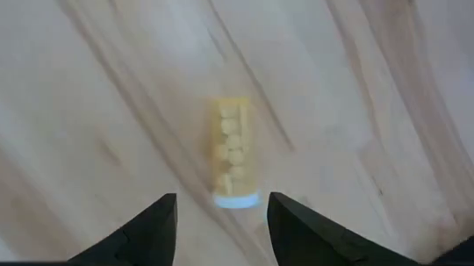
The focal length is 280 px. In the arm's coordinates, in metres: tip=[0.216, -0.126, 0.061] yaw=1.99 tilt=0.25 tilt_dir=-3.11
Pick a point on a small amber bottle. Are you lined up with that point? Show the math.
Small amber bottle: pixel (233, 155)
Spot straight below the gripper: (203, 172)
Offset right in the picture ≈ 0.019 m
Offset up in the picture ≈ 0.010 m
Picture right, in the arm's axes = (cos(yaw), sin(yaw)) = (cos(1.99), sin(1.99)) = (-0.407, 0.913)
Picture up, in the arm's axes = (-sin(yaw), cos(yaw)) = (-0.913, -0.407)
Move = offset right × picture right + offset up × picture up = 0.019 × (-0.407, 0.913) + 0.010 × (-0.913, -0.407) = (-0.017, 0.013) m
New position = tip + move = (0.216, -0.126) + (-0.017, 0.013) = (0.199, -0.113) m
Length of the move = √((-0.017)² + 0.013²) = 0.021 m
Lined up (within 0.02 m)? 0.021 ≥ 0.02, so no
